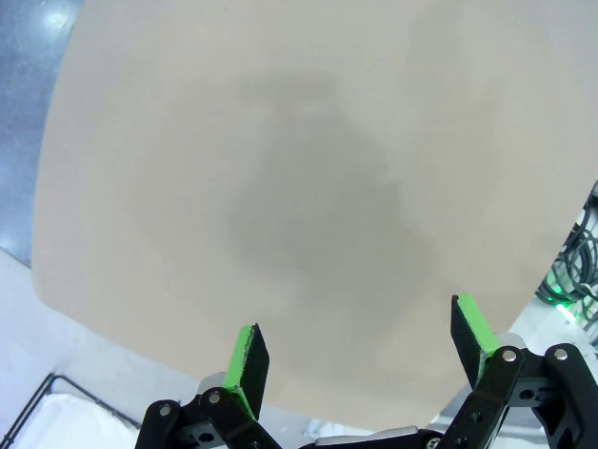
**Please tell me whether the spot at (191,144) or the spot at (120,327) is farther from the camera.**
the spot at (120,327)

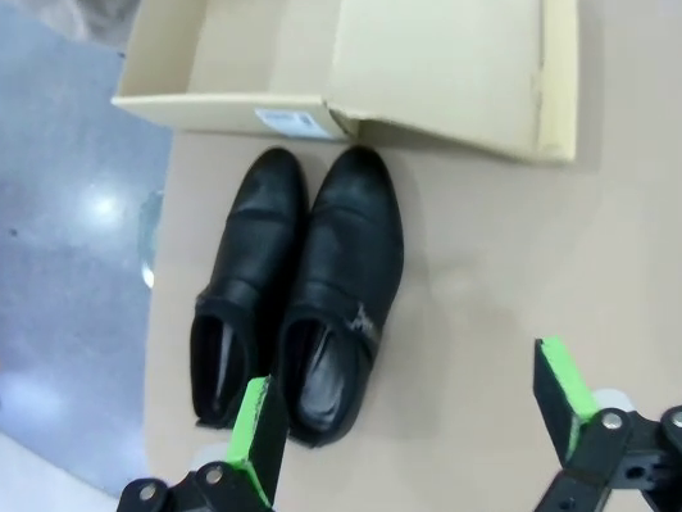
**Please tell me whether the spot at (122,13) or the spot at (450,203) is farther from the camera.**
the spot at (122,13)

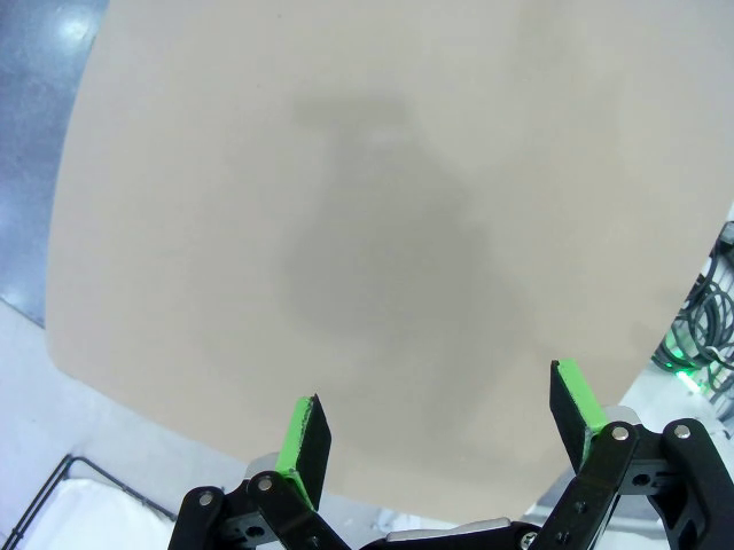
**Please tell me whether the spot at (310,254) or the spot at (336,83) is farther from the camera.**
the spot at (310,254)

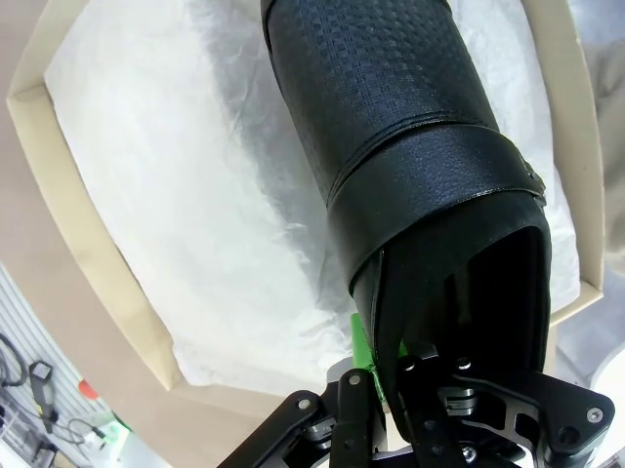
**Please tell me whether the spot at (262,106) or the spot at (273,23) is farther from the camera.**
the spot at (262,106)

